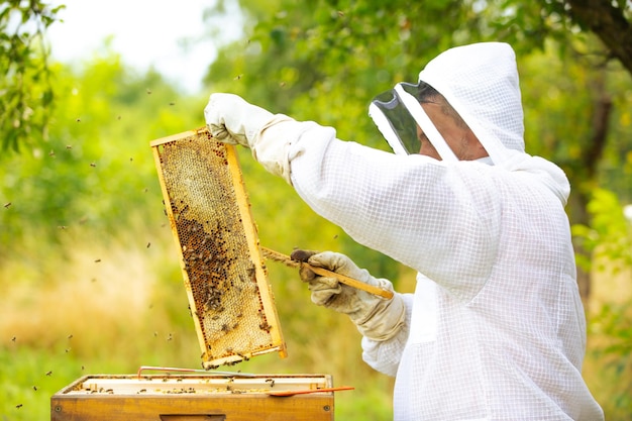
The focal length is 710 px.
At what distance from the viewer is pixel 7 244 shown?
1014cm

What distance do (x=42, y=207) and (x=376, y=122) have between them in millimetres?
8992

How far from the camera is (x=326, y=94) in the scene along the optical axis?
22.1 feet

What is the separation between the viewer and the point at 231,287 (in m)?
2.74

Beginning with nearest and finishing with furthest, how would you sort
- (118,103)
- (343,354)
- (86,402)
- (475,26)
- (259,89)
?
(86,402)
(475,26)
(343,354)
(259,89)
(118,103)

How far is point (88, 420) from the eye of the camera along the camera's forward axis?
239cm

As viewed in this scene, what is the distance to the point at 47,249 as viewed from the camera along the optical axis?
9.84 meters

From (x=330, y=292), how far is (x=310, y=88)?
5.91 metres

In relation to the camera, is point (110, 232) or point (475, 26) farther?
point (110, 232)

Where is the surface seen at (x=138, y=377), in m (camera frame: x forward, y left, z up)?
(2.78, 0.70, -0.66)

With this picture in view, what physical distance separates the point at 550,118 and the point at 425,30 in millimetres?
4327

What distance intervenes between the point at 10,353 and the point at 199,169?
682 centimetres

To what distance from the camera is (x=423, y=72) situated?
2.80 metres

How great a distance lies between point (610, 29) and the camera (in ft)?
13.8

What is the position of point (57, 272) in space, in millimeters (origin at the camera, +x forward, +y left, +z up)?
(9125, 3349, -797)

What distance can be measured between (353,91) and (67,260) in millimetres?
5390

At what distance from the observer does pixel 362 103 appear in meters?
6.09

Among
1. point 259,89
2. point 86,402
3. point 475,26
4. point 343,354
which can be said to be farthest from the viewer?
point 259,89

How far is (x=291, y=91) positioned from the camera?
42.0 feet

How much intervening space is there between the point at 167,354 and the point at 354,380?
7.27ft

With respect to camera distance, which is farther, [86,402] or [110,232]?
[110,232]

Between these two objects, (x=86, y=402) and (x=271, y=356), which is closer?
(x=86, y=402)

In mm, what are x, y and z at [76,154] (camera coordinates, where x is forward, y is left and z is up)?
(11125, 3781, 876)
